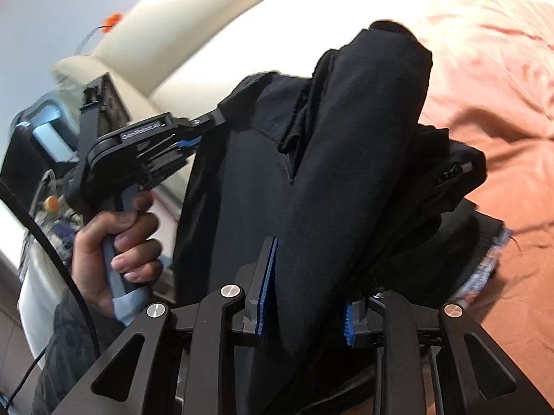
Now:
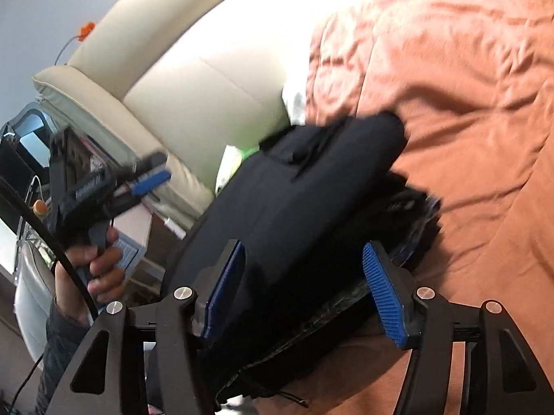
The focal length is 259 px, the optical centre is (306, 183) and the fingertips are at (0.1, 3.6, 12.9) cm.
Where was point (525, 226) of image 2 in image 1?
out of view
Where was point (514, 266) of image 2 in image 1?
out of view
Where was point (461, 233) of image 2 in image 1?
[516, 260]
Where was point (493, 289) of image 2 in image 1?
[541, 316]
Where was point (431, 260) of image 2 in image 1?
[489, 287]
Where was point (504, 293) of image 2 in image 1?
[551, 319]
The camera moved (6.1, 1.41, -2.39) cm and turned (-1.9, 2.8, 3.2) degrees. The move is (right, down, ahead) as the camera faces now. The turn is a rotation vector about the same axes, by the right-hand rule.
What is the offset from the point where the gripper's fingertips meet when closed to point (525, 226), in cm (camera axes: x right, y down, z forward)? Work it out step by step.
Same point in image 1: out of view, so can't triangulate
Depth by eye ≈ 20.9 cm
Right of the camera ≈ 24.7 cm
Down from the camera ≈ 4.8 cm
From the fingertips = (right, down, depth) - fingertips = (24.7, 4.8, 20.9) - (0.1, 3.6, 12.9) = (24.6, 1.2, 8.0) cm
If I closed now, would that point be between the fingertips? no
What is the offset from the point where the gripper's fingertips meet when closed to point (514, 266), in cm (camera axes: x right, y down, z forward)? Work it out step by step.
Same point in image 1: out of view, so can't triangulate
Depth by eye ≈ 19.4 cm
Right of the camera ≈ 21.8 cm
Down from the camera ≈ 8.7 cm
From the fingertips = (right, down, depth) - fingertips = (21.8, 8.7, 19.4) - (0.1, 3.6, 12.9) = (21.7, 5.1, 6.5) cm
If I closed now, would that point be between the fingertips? no
